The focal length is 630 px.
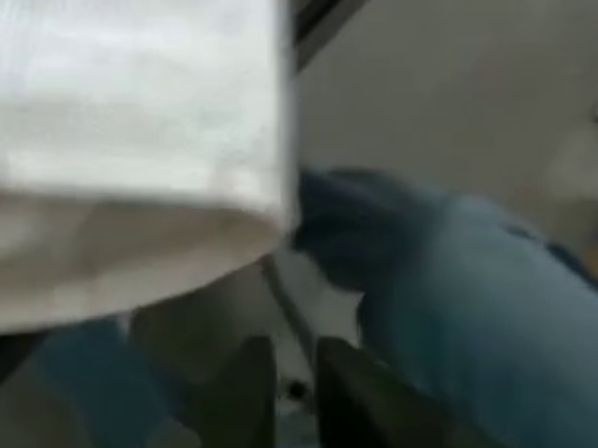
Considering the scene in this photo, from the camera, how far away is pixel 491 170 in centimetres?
166.4

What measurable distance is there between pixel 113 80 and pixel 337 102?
117.3 cm

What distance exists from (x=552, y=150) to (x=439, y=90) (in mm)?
548

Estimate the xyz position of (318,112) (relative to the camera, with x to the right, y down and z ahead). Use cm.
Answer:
(3.4, -21.6, 124.7)

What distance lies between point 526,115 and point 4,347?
178.5 centimetres

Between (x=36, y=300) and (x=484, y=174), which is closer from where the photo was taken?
(x=36, y=300)

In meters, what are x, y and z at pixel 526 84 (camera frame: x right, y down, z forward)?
(0.596, -0.366, 1.742)

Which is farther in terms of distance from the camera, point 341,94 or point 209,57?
point 341,94

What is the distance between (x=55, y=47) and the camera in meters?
0.127

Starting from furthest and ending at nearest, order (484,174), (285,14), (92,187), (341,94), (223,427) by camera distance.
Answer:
1. (484,174)
2. (341,94)
3. (285,14)
4. (92,187)
5. (223,427)

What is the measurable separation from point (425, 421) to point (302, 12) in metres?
0.134

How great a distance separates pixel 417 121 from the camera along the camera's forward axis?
1.451 m

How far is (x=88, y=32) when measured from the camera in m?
0.131

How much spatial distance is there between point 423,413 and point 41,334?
3.66 inches

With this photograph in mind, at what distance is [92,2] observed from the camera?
0.433ft

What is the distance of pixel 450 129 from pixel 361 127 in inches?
12.14

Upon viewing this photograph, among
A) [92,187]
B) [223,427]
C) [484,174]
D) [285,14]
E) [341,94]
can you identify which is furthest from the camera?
[484,174]

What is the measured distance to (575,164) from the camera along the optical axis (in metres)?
1.958

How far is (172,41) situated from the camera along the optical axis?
0.463 feet

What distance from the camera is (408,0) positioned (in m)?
1.400

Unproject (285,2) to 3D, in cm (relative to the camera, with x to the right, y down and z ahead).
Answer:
(-0.4, -6.0, 17.5)

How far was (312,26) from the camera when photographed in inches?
7.16
